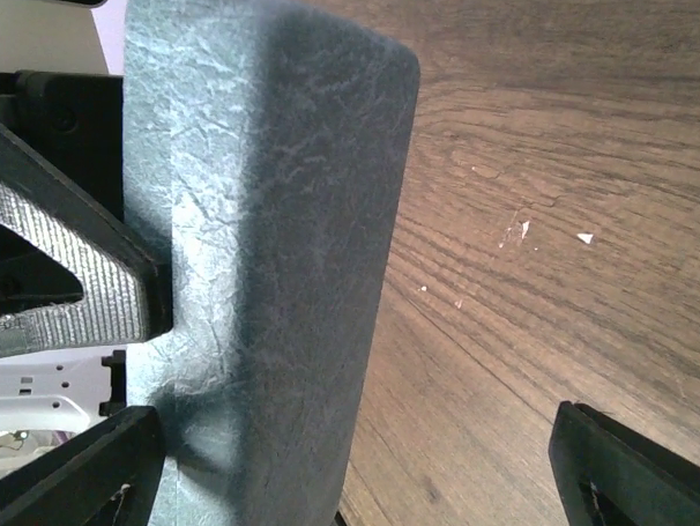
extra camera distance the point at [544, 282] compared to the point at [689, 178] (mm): 48
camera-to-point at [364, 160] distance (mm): 94
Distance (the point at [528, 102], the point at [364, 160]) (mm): 221
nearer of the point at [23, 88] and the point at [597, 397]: point at [23, 88]
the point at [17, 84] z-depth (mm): 121
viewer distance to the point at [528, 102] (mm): 272
